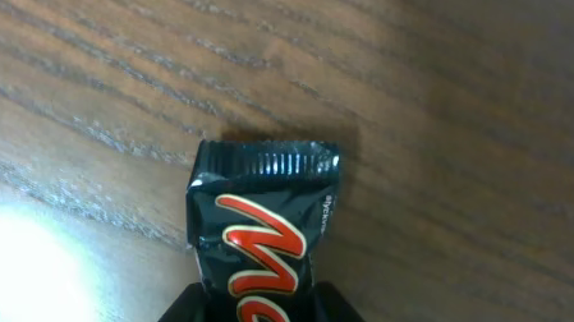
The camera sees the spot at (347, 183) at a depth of 4 in.
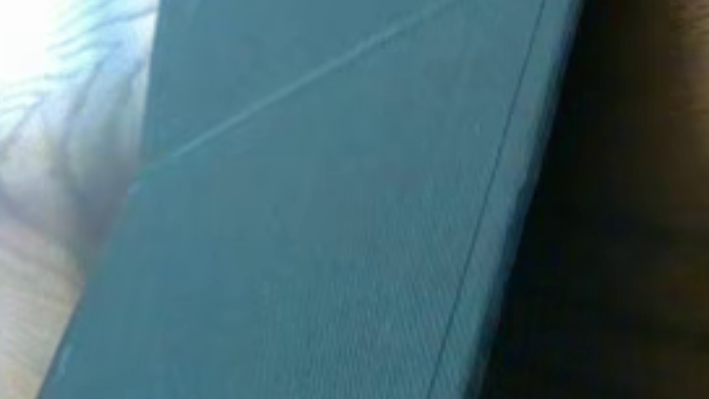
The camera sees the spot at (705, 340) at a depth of 4 in.
